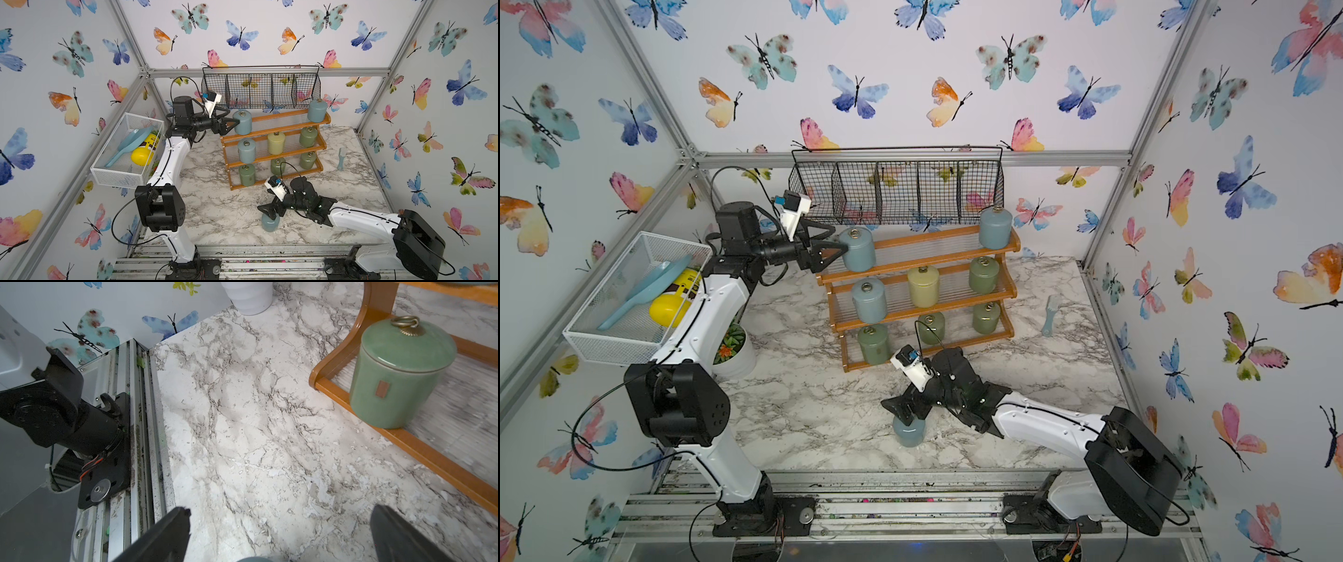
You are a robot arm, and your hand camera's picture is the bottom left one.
The distance from the camera to the rails near [141, 431] is 34.2 cm.
Relative to the jaws, the side-to-side position of the rails near [141, 431] is 24.1 cm to the left.
